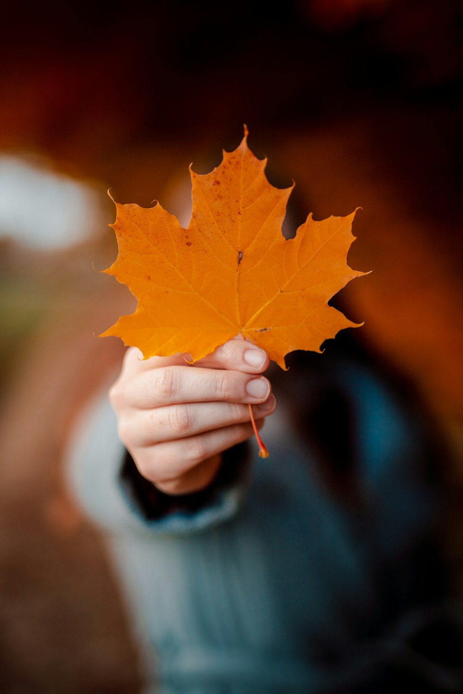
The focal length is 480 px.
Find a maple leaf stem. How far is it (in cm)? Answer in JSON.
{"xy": [256, 433], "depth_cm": 23.5}
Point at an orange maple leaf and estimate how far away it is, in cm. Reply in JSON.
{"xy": [230, 269], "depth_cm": 23.2}
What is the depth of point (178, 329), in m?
0.23
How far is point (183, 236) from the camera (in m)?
0.22
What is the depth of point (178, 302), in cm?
23.2
